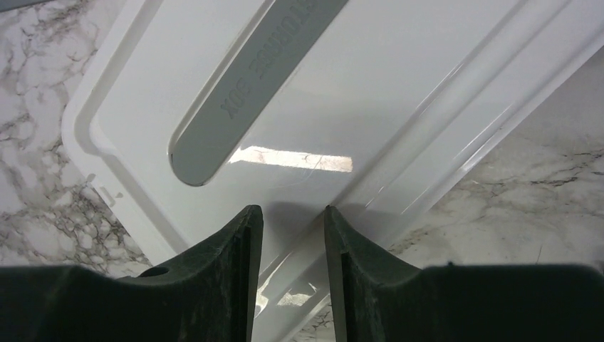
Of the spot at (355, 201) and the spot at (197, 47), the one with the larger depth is the spot at (197, 47).
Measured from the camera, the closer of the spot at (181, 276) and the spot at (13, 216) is the spot at (181, 276).
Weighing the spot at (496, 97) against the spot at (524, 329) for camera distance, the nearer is the spot at (524, 329).
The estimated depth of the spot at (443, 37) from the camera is 125 mm.
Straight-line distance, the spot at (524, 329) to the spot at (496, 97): 114 mm.
